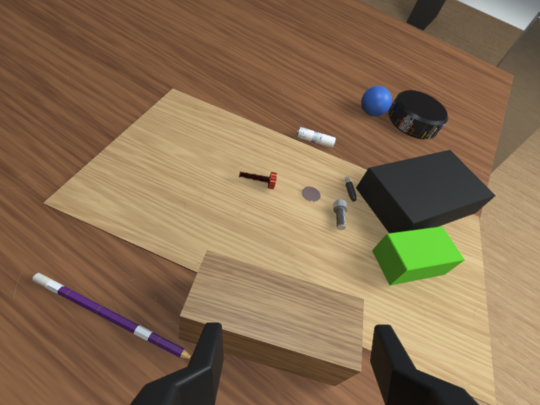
Of the block @ column 276, row 319 and the plug @ column 350, row 189, nearest the camera position is the block.
Of the pair the box @ column 423, row 191 and the pencil @ column 111, row 316, the one farther out is the box.
The camera sees pixel column 200, row 20 at a depth of 23.7 inches.
Along the camera's viewing axis, the bolt @ column 260, row 178 is 14.8 inches out.
Of pixel column 386, row 286 and the coin @ column 311, row 194, nearest the camera position is pixel column 386, row 286.
Pixel column 319, row 332 has a depth from the camera of 9.5 inches.
